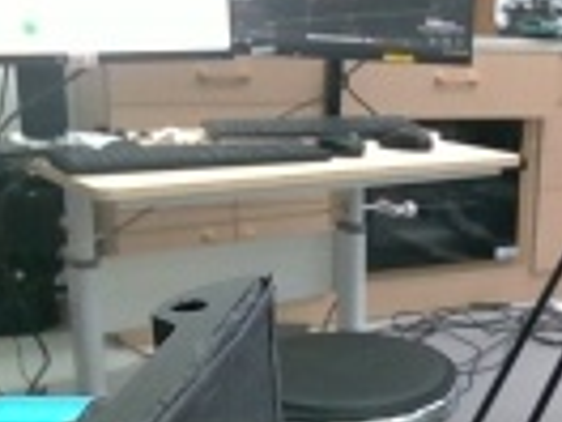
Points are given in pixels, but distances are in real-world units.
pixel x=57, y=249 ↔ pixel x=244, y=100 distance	26 in
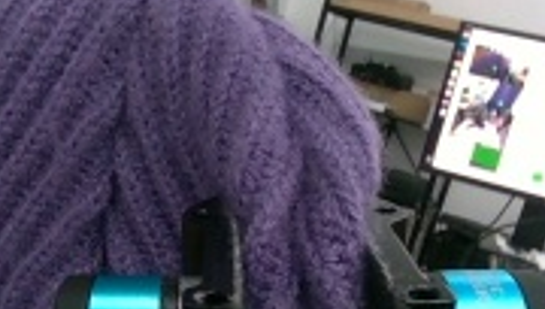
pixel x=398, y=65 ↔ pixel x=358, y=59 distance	8 in
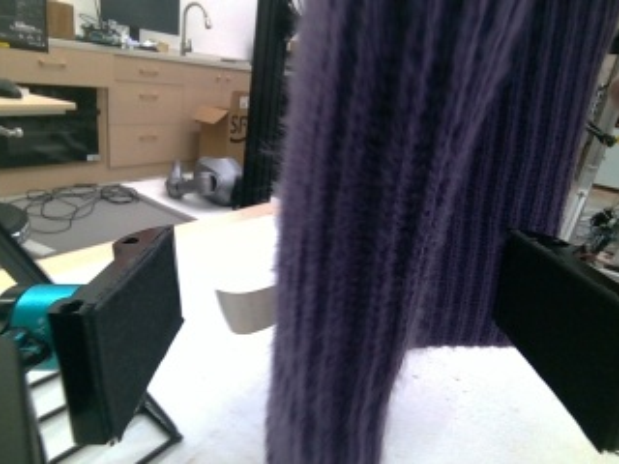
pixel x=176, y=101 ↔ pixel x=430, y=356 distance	120 in
